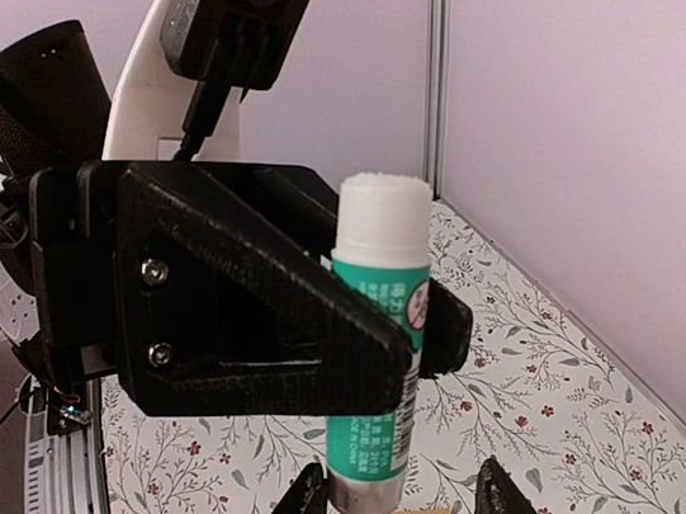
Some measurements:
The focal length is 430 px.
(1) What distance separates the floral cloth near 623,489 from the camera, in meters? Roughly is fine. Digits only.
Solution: 0.42
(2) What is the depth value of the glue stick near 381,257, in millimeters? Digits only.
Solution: 76
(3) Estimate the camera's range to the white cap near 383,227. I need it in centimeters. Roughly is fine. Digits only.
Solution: 8
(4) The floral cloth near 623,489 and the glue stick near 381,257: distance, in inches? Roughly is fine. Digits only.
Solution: 20
